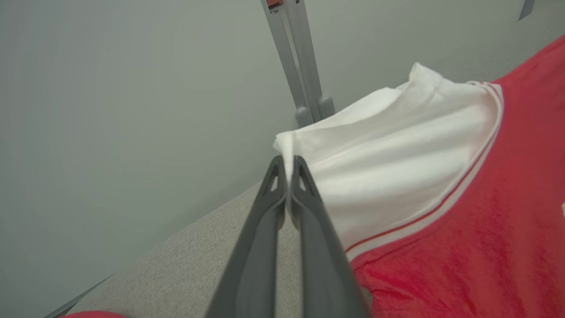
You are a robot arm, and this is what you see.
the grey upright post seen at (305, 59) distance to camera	49.4 centimeters.
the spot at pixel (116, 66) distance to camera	36.3 centimeters.
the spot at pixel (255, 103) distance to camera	51.0 centimeters.
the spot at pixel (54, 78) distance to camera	33.5 centimeters.
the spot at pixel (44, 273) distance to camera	54.3 centimeters.
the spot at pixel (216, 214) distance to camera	28.7 centimeters.
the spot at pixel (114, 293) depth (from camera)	25.2 centimeters.
